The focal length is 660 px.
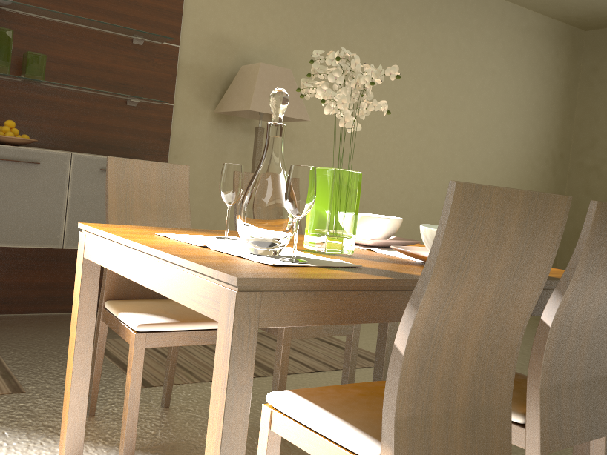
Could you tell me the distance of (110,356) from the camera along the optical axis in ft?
11.1

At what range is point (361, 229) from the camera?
2.29m

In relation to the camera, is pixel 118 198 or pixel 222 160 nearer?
pixel 118 198

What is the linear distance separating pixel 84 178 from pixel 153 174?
139cm

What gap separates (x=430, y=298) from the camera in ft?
4.11

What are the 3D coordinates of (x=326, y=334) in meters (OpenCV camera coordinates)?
(0.09, 0.43, 2.66)

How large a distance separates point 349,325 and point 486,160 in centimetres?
427

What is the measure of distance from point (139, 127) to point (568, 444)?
341 cm

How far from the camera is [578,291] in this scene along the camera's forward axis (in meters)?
1.64

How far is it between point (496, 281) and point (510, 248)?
73mm

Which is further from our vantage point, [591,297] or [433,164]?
[433,164]

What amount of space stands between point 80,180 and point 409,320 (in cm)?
301

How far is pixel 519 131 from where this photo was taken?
6.80 metres

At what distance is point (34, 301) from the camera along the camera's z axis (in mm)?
4083

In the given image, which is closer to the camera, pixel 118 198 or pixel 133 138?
pixel 118 198

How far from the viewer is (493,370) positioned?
4.73 feet

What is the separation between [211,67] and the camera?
4.67 metres

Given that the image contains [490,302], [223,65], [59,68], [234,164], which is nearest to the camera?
[490,302]

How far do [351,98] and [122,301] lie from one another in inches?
46.4

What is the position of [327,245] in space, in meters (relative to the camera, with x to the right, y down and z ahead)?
(0.07, 0.05, 1.92)

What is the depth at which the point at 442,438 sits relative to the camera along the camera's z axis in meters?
1.36

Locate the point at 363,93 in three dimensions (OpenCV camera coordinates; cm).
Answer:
(51, -113, 553)

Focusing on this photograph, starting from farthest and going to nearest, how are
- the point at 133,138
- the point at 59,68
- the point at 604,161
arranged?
the point at 604,161, the point at 133,138, the point at 59,68
